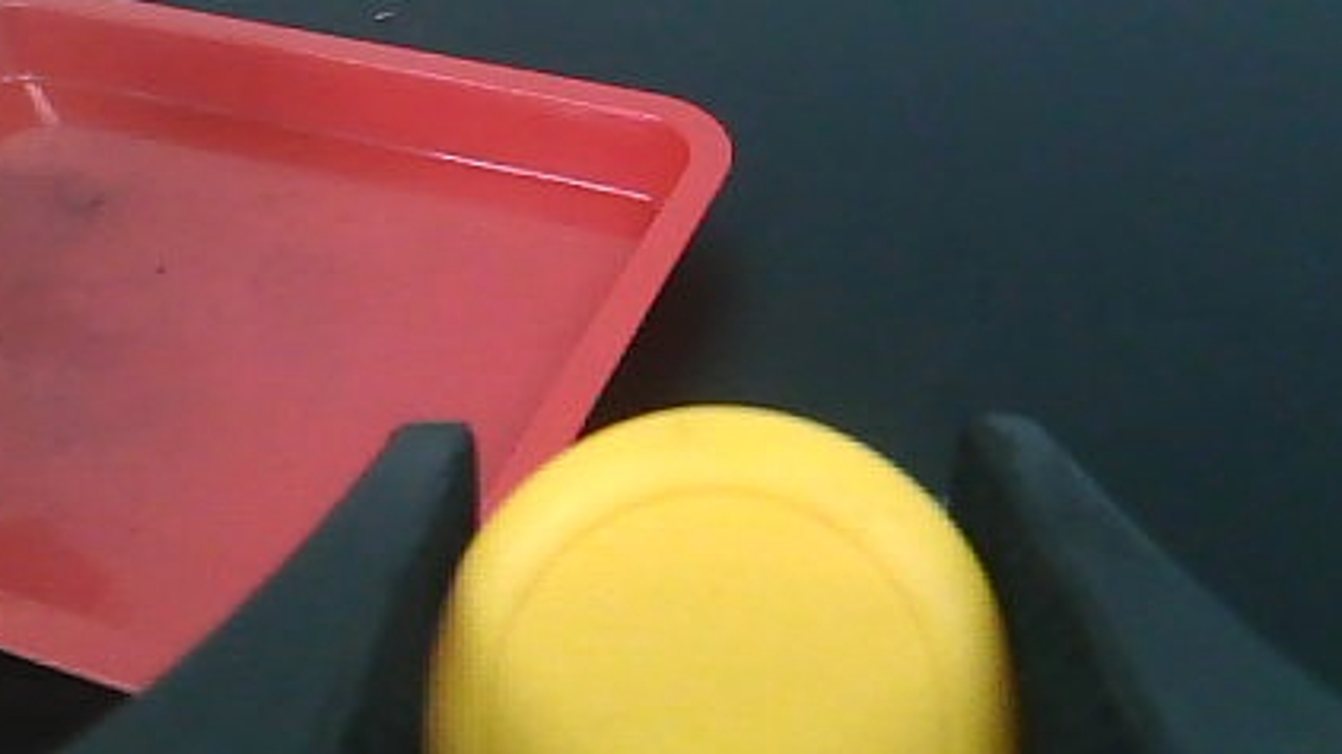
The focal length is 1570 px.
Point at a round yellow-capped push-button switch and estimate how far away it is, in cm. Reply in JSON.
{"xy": [720, 736], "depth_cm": 8.5}
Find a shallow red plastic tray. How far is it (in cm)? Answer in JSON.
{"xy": [211, 246], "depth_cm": 54.3}
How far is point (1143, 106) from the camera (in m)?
0.601
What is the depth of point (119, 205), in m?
0.562
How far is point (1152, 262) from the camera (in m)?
0.526
